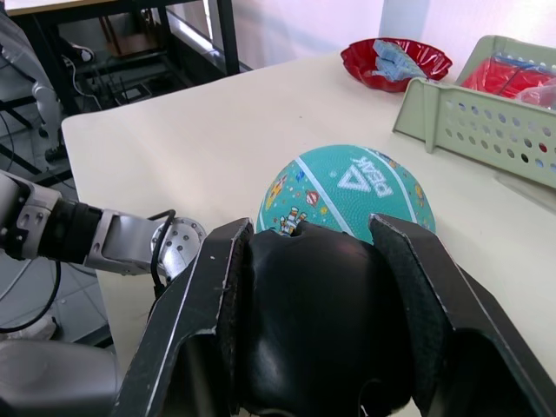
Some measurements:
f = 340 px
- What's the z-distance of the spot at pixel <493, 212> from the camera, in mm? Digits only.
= 472
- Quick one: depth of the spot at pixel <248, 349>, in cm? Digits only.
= 6.6
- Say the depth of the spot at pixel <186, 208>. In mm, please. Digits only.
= 498
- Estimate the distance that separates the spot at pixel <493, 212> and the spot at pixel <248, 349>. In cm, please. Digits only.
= 50.8
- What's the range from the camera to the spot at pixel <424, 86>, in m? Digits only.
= 0.521
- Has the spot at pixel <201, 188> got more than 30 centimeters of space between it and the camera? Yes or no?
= yes
